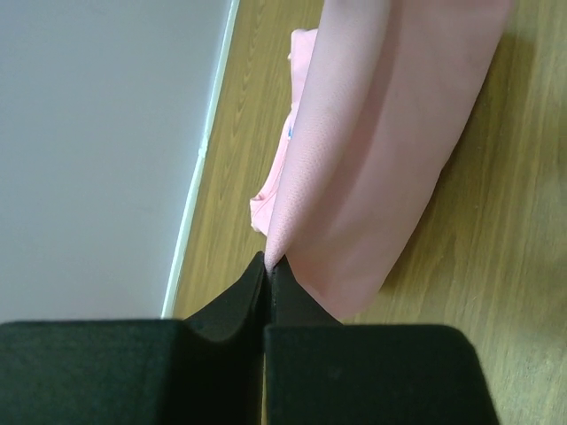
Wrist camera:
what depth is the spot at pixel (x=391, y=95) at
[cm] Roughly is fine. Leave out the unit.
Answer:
17
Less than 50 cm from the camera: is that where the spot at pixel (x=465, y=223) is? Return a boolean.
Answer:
true
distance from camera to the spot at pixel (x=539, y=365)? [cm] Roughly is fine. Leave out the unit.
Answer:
22
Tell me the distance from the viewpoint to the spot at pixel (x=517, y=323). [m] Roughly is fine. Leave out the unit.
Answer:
0.23
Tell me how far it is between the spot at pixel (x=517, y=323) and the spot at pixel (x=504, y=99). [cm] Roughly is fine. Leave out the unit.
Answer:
16
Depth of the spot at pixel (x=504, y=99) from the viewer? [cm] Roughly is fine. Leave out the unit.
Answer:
25
